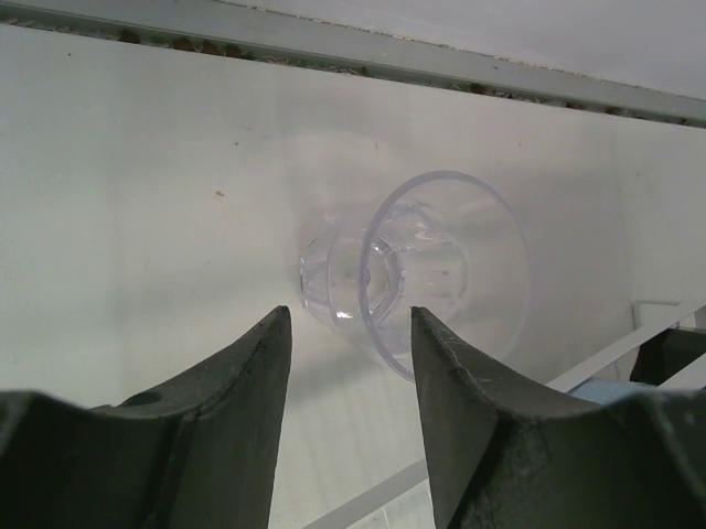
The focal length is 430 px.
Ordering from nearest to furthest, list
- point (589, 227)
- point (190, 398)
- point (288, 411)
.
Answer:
1. point (190, 398)
2. point (288, 411)
3. point (589, 227)

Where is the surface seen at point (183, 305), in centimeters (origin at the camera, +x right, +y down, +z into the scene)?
(-8.1, 1.9, 20.1)

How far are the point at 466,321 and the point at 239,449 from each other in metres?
0.216

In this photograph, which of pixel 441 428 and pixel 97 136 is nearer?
pixel 441 428

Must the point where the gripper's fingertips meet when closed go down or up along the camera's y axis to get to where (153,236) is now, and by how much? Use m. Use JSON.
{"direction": "up", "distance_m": 0.032}

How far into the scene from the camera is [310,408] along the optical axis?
0.229 meters

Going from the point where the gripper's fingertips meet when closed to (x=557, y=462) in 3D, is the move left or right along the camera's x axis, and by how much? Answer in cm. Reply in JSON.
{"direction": "right", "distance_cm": 2.5}

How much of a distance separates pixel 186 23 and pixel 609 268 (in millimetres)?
342

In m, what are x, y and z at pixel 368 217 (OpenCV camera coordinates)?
(0.007, -0.027, 0.247)

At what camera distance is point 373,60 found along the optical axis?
0.854 feet

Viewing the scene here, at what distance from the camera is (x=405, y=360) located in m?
0.253

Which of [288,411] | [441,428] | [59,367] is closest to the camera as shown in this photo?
[441,428]

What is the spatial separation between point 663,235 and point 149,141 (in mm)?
417

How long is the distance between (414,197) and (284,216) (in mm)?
83

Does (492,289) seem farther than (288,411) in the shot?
Yes

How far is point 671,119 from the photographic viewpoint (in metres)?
0.412

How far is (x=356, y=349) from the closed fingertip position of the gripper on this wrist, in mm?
98

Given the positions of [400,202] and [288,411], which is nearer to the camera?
[288,411]

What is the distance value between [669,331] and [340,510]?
24.8cm

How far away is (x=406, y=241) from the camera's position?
25.7 cm

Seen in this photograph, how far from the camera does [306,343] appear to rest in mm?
228

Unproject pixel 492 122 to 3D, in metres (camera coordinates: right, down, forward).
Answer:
(0.093, -0.097, 0.292)

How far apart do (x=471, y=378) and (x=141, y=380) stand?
16.4cm

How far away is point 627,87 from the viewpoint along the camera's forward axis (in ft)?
1.247

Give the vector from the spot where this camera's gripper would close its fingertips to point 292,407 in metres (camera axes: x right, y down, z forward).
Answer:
(-0.031, 0.056, 0.075)

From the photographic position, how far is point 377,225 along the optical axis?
0.793ft

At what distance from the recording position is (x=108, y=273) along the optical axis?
0.188 m
